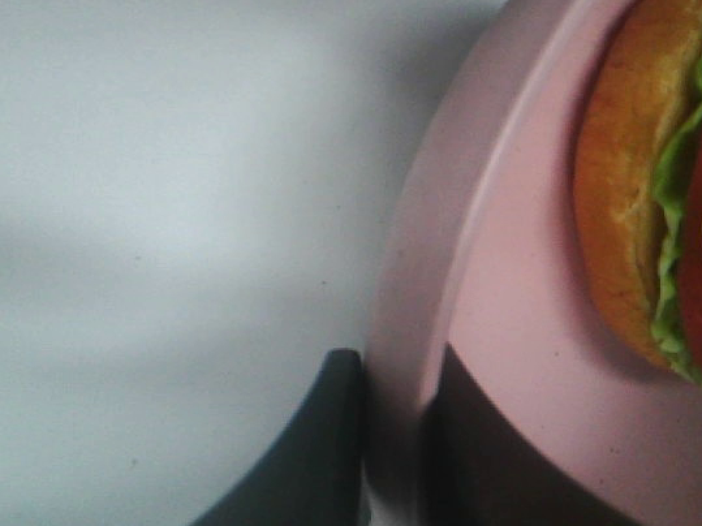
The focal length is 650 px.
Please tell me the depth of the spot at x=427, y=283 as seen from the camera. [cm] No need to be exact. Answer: 9
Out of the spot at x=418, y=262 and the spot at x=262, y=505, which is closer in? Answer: spot at x=262, y=505
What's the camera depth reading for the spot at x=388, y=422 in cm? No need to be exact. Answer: 10
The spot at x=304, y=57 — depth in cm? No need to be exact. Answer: 18
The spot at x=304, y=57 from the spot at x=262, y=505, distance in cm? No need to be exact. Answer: 13
